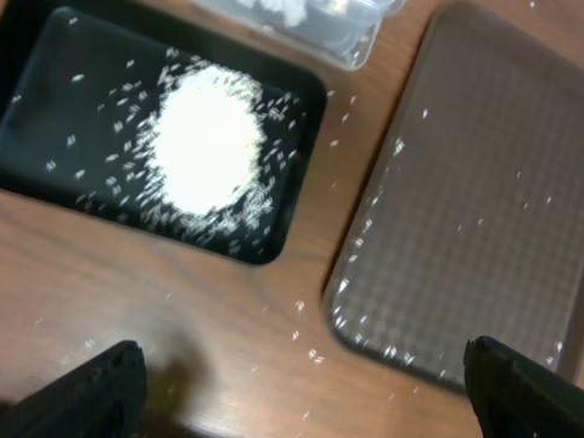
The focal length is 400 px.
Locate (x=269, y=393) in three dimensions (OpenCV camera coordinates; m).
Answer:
(-0.021, 0.162, 0.367)

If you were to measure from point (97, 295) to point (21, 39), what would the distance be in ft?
0.753

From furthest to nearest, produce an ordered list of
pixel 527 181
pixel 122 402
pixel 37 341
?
pixel 527 181
pixel 37 341
pixel 122 402

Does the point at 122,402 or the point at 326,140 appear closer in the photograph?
the point at 122,402

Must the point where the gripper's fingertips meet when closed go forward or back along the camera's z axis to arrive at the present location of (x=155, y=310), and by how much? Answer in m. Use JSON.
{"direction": "forward", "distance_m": 0.259}

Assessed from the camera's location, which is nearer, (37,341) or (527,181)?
(37,341)

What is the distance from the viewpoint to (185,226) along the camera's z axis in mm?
363

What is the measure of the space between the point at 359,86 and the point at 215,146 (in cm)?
16.5

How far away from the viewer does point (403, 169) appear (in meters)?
0.413

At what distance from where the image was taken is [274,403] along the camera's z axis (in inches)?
14.45

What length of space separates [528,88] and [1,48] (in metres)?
0.534

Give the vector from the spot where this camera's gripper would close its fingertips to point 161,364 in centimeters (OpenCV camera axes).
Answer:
(-11.7, 9.5, 25.6)

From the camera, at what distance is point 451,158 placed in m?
0.427

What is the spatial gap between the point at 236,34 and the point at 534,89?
1.156ft

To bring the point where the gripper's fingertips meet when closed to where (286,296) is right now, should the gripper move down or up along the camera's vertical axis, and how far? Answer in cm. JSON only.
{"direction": "down", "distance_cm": 4.0}

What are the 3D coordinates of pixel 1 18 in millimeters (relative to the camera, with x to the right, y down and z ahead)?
(-239, -165, 329)

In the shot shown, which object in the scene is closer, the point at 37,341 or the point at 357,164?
the point at 37,341

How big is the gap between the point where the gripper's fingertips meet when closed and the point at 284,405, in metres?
0.307

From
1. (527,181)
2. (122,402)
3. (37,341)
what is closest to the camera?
(122,402)

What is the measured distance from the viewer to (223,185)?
0.374 m

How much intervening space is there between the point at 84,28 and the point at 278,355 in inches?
13.82

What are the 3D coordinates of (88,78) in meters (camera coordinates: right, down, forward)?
(-0.184, -0.127, 0.359)

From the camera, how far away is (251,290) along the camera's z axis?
373mm

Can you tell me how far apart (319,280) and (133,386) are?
296 millimetres

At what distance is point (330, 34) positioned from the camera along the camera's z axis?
400 millimetres

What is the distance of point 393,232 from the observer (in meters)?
0.404

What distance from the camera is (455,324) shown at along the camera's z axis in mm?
409
